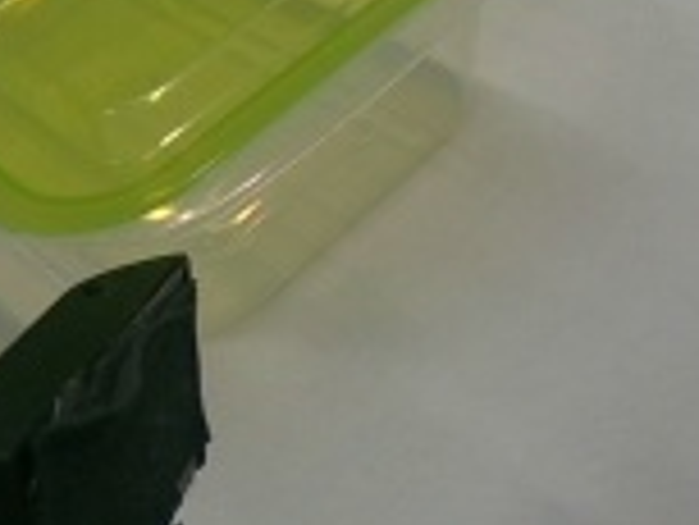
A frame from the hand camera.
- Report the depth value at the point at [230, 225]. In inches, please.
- roughly 8.1in
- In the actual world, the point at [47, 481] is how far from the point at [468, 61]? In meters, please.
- roughly 0.170m
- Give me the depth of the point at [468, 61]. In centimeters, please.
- roughly 22.2cm
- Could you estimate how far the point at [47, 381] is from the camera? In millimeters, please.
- roughly 76mm
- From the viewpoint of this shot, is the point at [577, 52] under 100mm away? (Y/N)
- N
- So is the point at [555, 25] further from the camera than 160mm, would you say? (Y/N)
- Y
